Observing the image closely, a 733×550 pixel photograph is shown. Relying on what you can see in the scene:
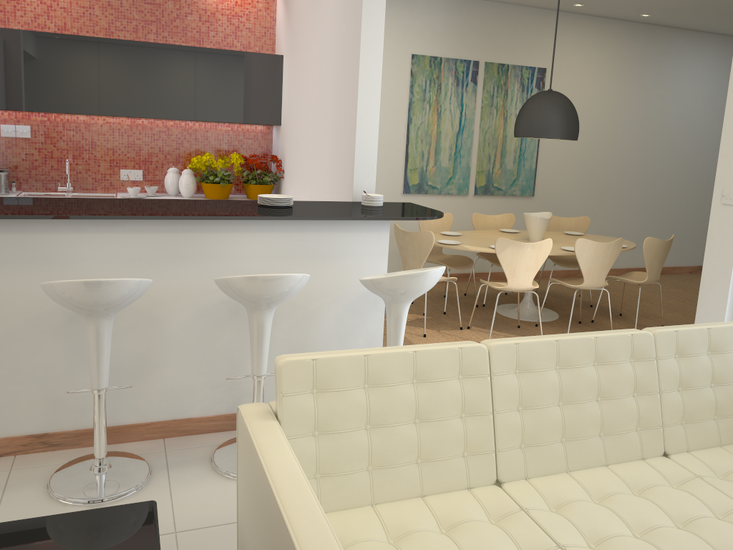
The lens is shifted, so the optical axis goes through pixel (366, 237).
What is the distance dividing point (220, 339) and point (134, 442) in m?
0.68

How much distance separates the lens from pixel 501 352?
2.34m

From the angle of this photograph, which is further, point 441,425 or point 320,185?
point 320,185

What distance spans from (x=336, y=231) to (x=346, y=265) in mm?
207

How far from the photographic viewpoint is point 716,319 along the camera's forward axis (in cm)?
480

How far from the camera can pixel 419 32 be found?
22.3 ft

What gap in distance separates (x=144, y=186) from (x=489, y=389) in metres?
4.70

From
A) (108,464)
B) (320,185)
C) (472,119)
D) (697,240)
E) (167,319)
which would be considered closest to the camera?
(108,464)

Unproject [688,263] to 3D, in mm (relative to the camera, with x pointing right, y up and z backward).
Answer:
(4458, -364, -8760)

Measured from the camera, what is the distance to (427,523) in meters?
2.04

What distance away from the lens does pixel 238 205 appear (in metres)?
3.68

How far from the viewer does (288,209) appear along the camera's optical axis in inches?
142

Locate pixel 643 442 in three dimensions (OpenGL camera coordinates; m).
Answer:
(1.10, -0.81, -2.52)

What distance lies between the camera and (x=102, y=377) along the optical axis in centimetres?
285

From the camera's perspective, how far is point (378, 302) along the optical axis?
3703 mm

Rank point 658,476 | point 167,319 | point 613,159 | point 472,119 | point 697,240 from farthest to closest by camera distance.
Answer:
point 697,240 > point 613,159 > point 472,119 > point 167,319 > point 658,476

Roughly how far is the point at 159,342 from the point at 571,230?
5003mm

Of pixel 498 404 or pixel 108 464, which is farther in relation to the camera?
pixel 108 464

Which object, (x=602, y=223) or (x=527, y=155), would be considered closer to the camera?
(x=527, y=155)

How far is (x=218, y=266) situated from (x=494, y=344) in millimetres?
1621

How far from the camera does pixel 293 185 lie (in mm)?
5681

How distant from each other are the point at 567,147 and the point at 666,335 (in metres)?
5.45

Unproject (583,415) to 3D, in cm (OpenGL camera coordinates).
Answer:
(83, -68, -243)
